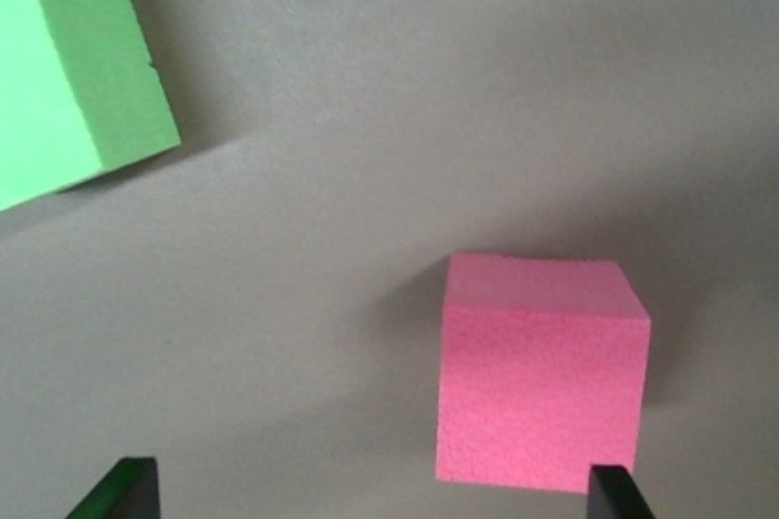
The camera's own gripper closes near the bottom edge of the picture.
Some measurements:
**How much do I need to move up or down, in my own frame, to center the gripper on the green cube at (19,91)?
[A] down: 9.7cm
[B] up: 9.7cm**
B

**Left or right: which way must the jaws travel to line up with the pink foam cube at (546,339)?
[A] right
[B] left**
A

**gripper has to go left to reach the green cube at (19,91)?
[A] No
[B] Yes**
B

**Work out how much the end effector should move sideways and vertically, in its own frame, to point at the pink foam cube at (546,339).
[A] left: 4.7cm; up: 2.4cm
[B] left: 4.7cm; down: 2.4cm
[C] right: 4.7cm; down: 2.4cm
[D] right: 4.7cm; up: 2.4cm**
D

